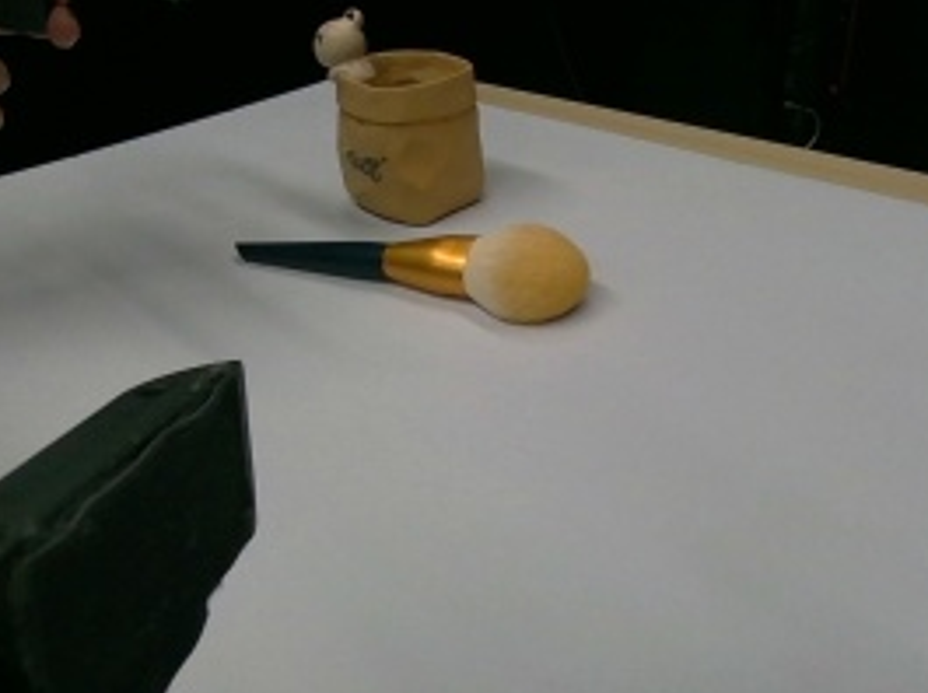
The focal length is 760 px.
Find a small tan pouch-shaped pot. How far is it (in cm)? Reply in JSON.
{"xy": [407, 145], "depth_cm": 39.8}
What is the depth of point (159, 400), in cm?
7.6
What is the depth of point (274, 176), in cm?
50.0
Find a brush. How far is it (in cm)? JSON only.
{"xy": [513, 267], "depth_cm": 31.9}
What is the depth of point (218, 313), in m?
0.356
